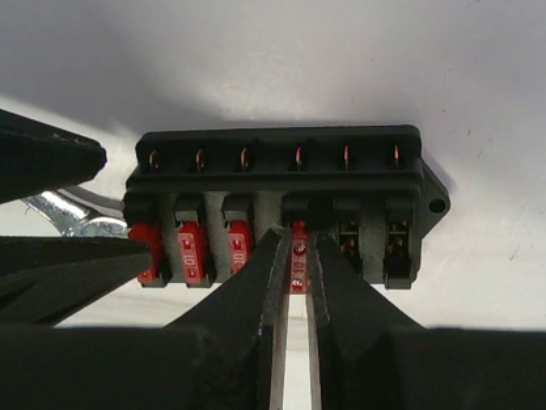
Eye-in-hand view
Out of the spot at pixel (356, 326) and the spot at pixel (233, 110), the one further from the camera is the spot at pixel (233, 110).
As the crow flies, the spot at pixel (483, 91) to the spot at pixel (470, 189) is 3.4 centimeters.
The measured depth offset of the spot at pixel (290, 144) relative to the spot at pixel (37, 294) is 3.8 centimeters.
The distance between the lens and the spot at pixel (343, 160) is 15.8 centimeters.
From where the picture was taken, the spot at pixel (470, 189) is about 17.1 centimeters away.
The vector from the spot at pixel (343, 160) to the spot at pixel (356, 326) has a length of 8.6 centimeters.
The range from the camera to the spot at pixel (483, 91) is 15.4 centimeters.
